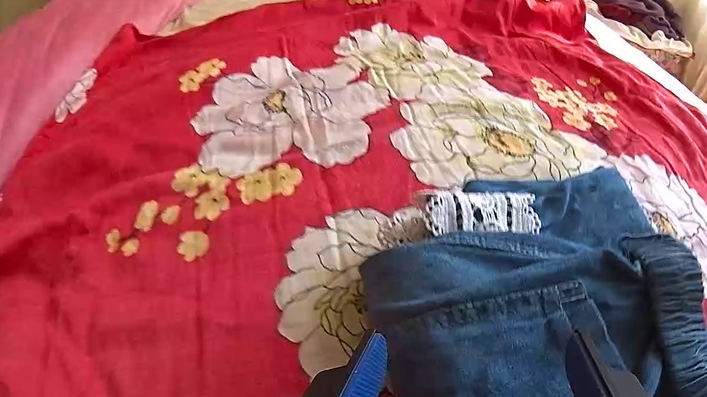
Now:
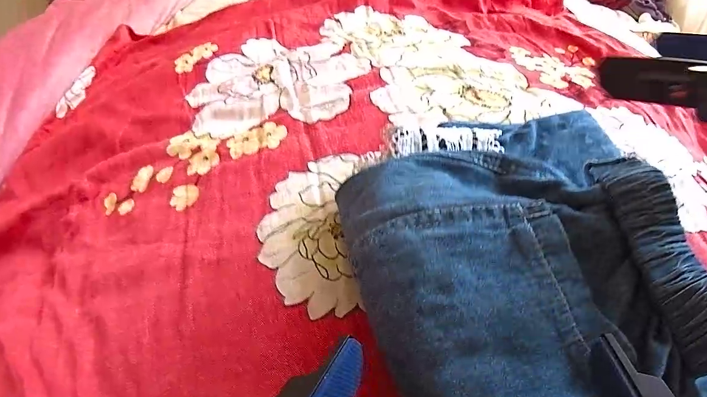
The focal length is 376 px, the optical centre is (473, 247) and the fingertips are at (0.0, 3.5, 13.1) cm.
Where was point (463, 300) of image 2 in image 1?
out of view
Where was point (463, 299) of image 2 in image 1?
out of view
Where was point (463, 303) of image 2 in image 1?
out of view
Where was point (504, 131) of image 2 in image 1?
[536, 193]
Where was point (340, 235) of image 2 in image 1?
[364, 309]
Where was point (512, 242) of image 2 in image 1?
[548, 333]
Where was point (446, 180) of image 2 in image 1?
[481, 264]
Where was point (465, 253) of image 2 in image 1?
[501, 351]
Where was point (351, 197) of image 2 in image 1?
[379, 276]
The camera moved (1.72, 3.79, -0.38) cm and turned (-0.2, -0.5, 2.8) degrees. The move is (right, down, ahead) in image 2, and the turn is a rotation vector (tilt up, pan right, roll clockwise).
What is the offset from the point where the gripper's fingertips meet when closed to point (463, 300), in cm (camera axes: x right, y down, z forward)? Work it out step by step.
Same point in image 1: out of view, so can't triangulate
Depth by eye ≈ 13.1 cm
Right of the camera = (x − centre x) × depth / focal length = (463 − 473) × 13.1 / 376 = -0.3 cm
Down from the camera = (y − centre y) × depth / focal length = (300 − 247) × 13.1 / 376 = 1.8 cm
Offset = (right, down, depth) − fingertips = (-0.3, 1.8, 13.1) − (0.0, 3.5, 13.1) = (-0.3, -1.7, 0.0) cm
Between the fingers? maybe
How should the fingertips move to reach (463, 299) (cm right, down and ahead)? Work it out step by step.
Same point in image 1: out of view, so can't triangulate
Depth by eye ≈ 13.1 cm
Right of the camera = (x − centre x) × depth / focal length = (463 − 473) × 13.1 / 376 = -0.3 cm
Down from the camera = (y − centre y) × depth / focal length = (299 − 247) × 13.1 / 376 = 1.8 cm
Offset = (right, down, depth) − fingertips = (-0.3, 1.8, 13.1) − (0.0, 3.5, 13.1) = (-0.3, -1.7, 0.0) cm
Between the fingers? maybe
